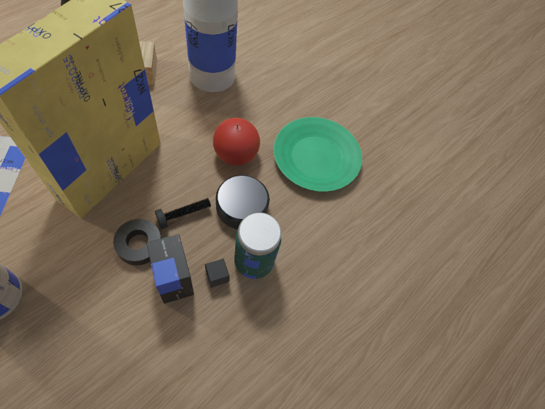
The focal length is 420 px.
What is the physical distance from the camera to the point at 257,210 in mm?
647

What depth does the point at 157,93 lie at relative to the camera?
77.8cm

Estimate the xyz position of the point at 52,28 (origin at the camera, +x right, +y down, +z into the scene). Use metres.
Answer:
(-0.239, -0.191, 0.455)

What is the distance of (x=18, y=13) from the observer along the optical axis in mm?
835

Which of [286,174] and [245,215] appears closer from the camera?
[245,215]

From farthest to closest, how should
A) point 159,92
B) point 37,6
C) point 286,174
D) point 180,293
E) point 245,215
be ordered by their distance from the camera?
point 37,6 > point 159,92 > point 286,174 > point 245,215 > point 180,293

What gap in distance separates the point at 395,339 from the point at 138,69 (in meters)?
0.525

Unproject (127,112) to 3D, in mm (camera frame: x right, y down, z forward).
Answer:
(-206, -131, 594)

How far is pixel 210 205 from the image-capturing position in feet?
2.180

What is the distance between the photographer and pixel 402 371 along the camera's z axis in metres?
0.592

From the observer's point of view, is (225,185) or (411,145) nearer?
(225,185)

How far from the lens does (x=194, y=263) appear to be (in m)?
0.633

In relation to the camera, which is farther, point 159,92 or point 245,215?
point 159,92

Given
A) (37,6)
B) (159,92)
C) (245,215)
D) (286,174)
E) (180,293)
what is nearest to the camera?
(180,293)

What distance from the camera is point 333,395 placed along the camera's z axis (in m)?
0.567

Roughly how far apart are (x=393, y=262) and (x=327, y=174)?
0.186 m

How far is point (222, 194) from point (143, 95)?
186mm

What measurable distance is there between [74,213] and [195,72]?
32.5 cm

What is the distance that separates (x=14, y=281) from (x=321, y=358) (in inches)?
16.94

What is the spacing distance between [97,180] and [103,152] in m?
0.050

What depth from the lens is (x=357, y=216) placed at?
702 millimetres

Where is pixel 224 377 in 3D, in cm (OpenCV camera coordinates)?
(-6.5, 23.3, 56.3)

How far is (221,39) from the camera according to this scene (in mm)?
693
